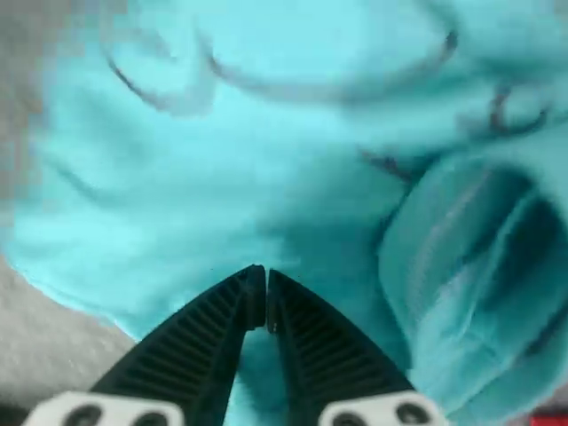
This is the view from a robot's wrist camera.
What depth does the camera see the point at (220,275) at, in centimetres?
13 cm or so.

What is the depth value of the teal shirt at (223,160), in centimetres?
The camera is 12 cm from the teal shirt at (223,160).

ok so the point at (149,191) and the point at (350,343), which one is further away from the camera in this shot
The point at (149,191) is the farther one.

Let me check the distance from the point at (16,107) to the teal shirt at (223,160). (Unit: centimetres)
The distance is about 6 cm.

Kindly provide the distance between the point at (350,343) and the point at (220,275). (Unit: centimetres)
Approximately 5 cm.

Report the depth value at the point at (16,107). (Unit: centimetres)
The depth is 12 cm.

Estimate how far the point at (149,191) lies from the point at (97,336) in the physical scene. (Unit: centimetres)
Estimated: 10 cm.

